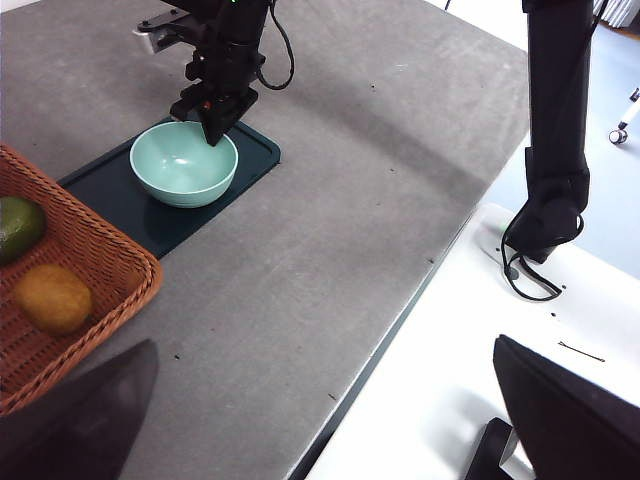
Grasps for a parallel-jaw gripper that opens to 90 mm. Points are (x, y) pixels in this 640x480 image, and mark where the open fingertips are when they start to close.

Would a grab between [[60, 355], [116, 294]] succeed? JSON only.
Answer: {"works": false, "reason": "slips"}

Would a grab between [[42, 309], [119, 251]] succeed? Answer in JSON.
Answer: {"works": false, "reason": "finger_hits_object"}

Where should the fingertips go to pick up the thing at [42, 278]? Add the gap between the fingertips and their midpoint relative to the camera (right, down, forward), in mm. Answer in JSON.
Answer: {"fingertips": [[15, 328], [99, 284]], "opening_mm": 78, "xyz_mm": [-253, 61, 431]}

